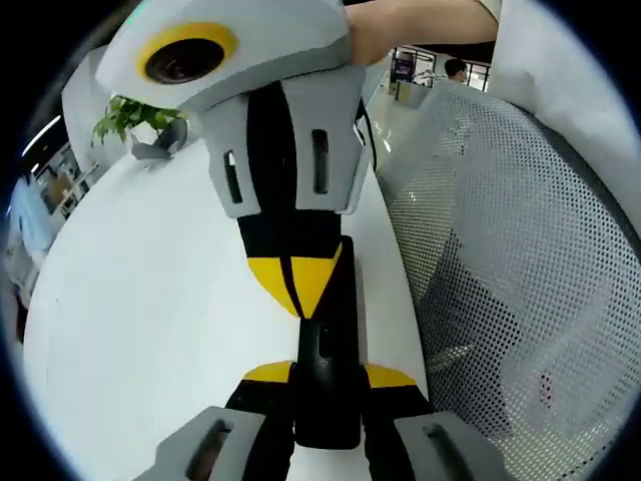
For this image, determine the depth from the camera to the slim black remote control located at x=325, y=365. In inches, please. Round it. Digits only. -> 4
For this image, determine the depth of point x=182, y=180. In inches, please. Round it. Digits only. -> 11
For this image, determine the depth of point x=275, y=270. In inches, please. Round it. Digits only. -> 4
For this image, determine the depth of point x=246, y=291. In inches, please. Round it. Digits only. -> 6
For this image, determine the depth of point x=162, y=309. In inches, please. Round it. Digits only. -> 6
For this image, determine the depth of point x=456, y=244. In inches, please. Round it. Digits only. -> 6
